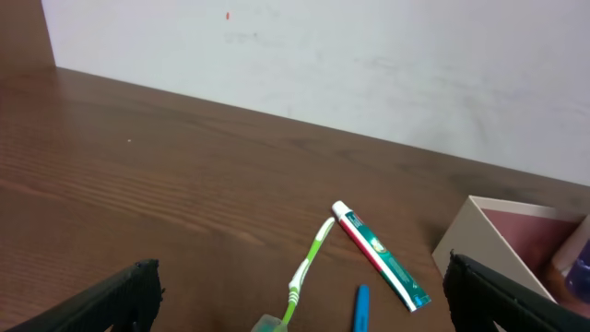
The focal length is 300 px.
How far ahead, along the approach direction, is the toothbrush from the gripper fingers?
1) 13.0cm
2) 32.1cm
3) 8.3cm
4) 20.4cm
1) 13.0cm
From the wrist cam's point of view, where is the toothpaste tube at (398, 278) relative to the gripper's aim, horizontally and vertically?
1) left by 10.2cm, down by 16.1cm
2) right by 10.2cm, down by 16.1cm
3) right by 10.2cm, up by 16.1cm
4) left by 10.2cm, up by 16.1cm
2) right by 10.2cm, down by 16.1cm
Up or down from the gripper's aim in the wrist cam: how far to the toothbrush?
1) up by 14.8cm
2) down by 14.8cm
2) down by 14.8cm
